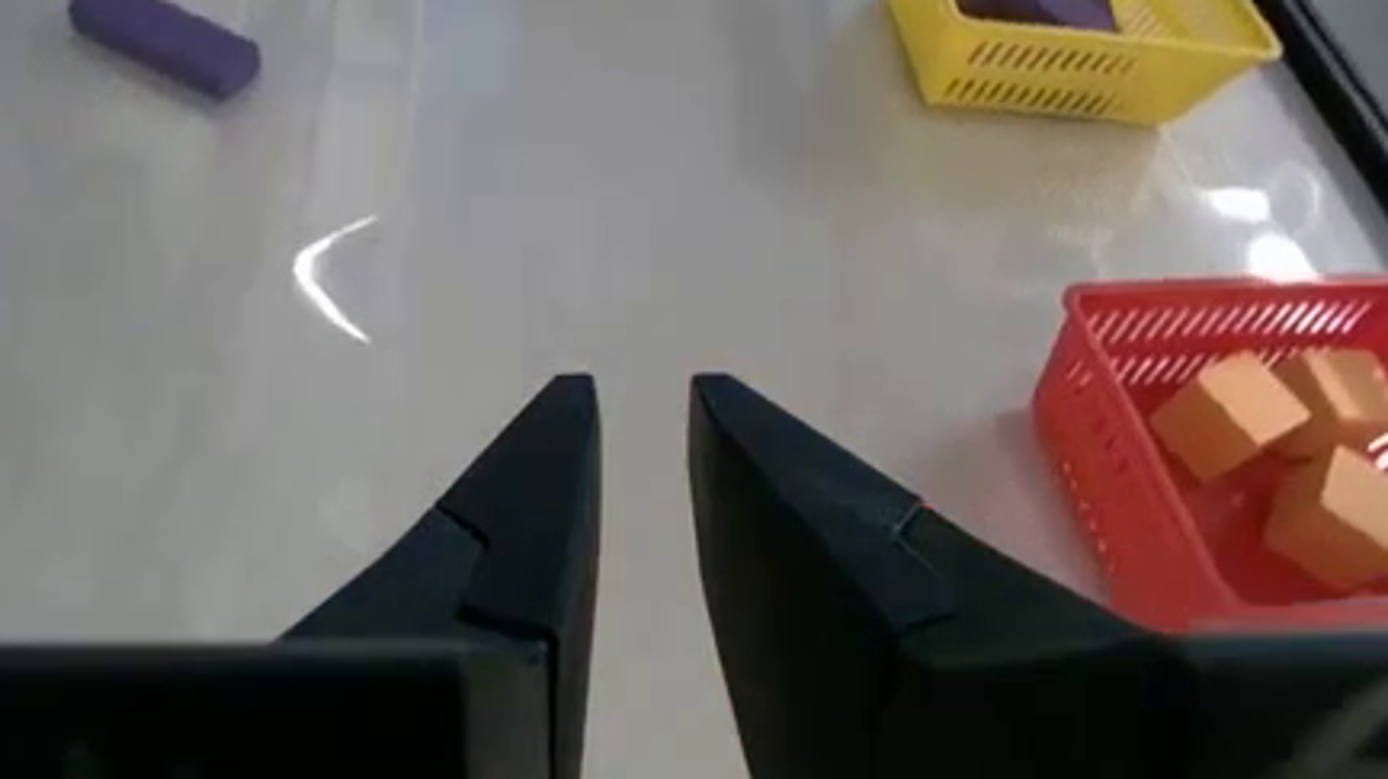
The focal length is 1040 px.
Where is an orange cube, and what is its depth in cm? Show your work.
Pixel: (1338, 383)
Edge pixels: (1339, 351), (1347, 444)
Size in the image = √((1347 − 1339)² + (444 − 351)²) = 93 px
Physical size ≈ 3.3 cm
Distance from the camera = focal length × physical size / size in the image = 1040 × 3.3 / 93 = 36.9 cm
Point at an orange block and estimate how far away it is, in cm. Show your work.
Pixel: (1347, 511)
Edge pixels: (1312, 572), (1380, 471)
Size in the image = √((1380 − 1312)² + (572 − 471)²) = 122 px
Physical size ≈ 3.9 cm
Distance from the camera = focal length × physical size / size in the image = 1040 × 3.9 / 122 = 33.2 cm
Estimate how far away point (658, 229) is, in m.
0.400
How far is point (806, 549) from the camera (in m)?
0.073
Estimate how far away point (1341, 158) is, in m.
0.490
